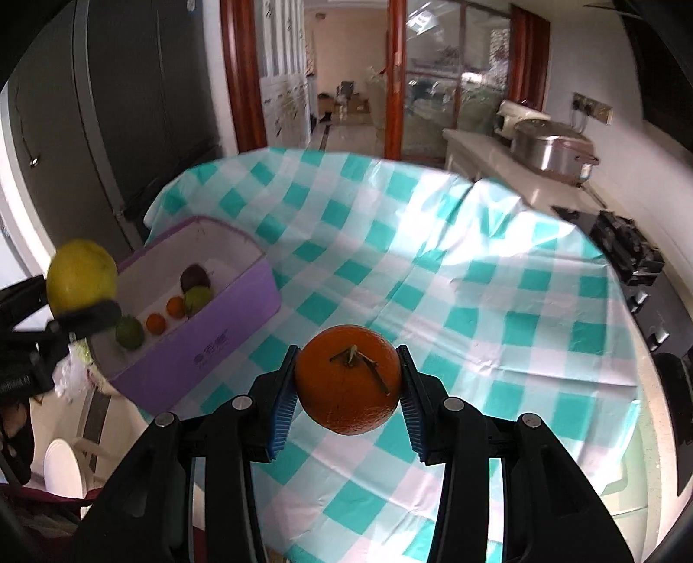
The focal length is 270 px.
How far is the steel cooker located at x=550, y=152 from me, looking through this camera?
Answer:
60.6cm.
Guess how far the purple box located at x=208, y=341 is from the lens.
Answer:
32.4cm.
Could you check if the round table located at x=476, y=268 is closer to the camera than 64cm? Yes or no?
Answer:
Yes.
